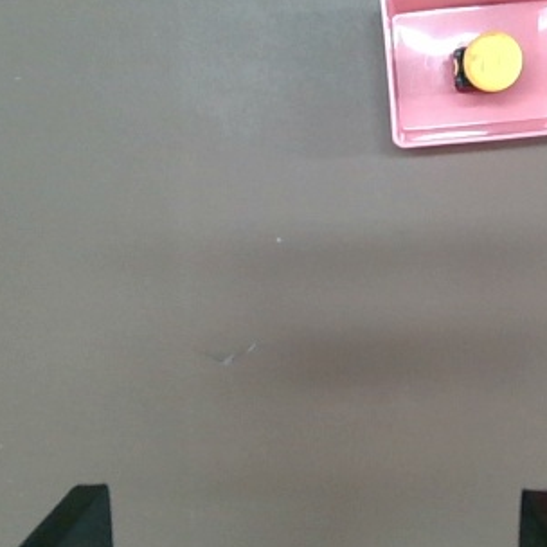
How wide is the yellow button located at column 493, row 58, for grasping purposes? 4.0 centimetres
